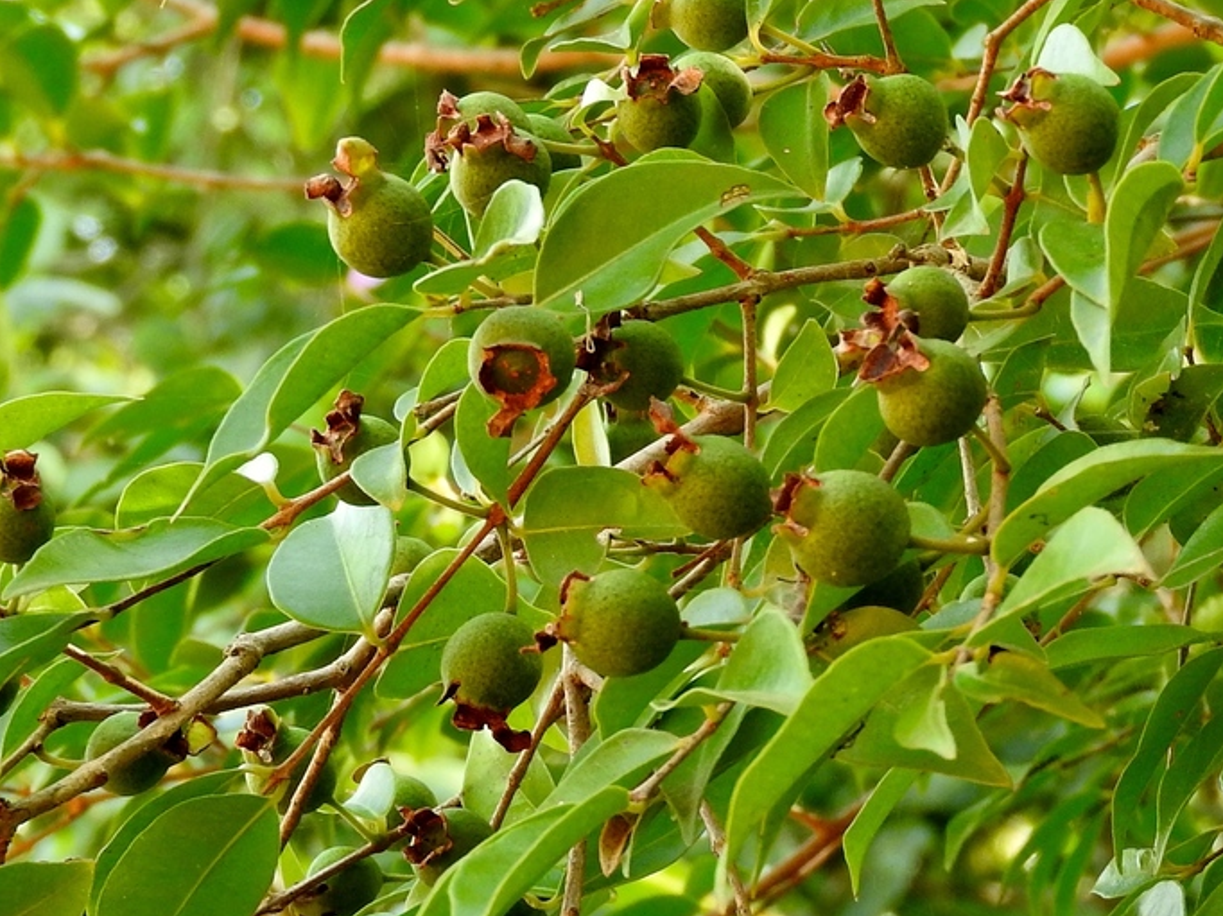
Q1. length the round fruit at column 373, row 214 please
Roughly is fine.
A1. 3 cm

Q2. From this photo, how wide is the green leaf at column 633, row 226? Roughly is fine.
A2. 2 cm

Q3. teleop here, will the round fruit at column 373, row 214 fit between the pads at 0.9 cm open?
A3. Nope

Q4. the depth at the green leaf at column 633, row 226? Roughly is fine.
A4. 55 cm

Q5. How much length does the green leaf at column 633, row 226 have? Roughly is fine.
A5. 5 cm

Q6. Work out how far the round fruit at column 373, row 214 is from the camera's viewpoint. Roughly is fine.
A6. 58 cm

